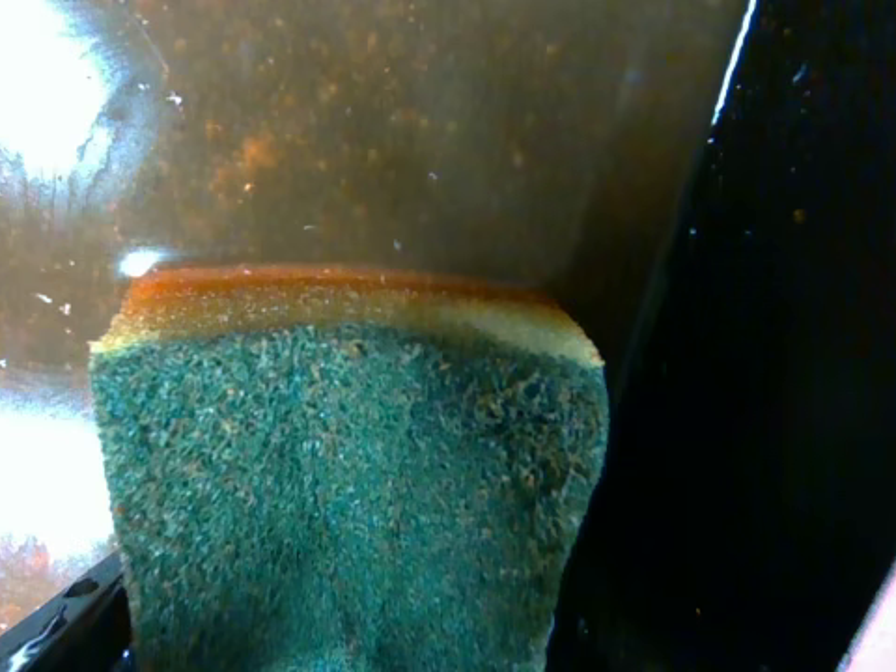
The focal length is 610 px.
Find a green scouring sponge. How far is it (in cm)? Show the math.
Pixel: (353, 413)
Endpoints: (105, 469), (600, 469)
Size in pixels = 600 - 105 = 495 px
Real size ≈ 5.6 cm
Distance = focal length · real size / size in pixels = 610 · 5.6 / 495 = 6.9 cm
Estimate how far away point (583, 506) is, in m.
0.072
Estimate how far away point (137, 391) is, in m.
0.065
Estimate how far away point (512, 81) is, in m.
0.078
